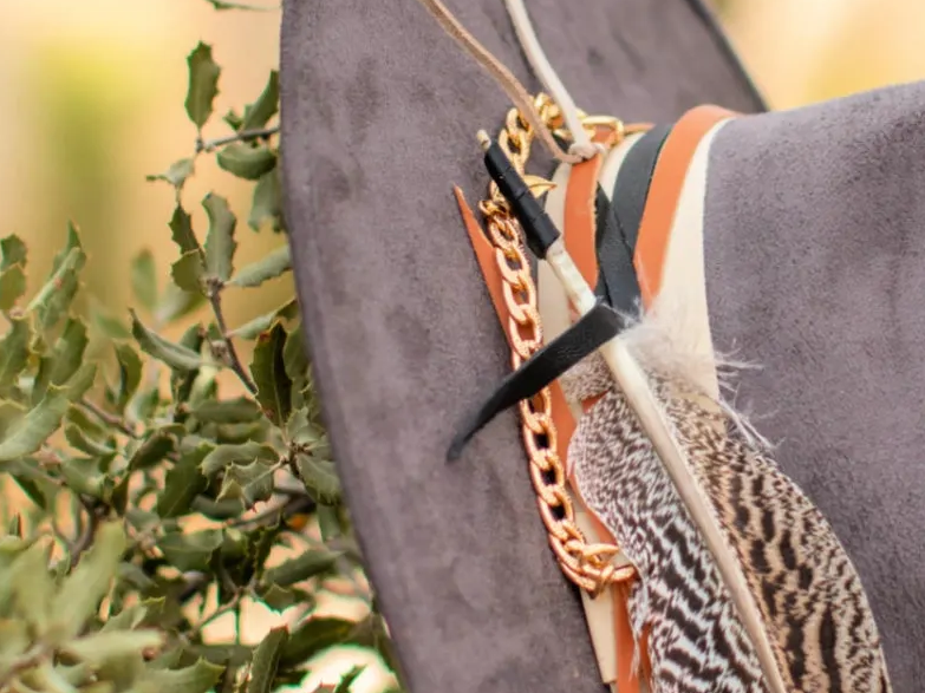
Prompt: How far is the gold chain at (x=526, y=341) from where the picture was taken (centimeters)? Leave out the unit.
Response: 66.7

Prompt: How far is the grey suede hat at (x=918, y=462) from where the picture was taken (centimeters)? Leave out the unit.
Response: 66.9

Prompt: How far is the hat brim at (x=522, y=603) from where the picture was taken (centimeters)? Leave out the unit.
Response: 63.9

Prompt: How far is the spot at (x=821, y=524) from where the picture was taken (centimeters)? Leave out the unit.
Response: 66.7

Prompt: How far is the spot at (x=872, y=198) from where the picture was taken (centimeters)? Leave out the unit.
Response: 68.6

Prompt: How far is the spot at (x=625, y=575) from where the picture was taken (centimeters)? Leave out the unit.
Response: 65.3

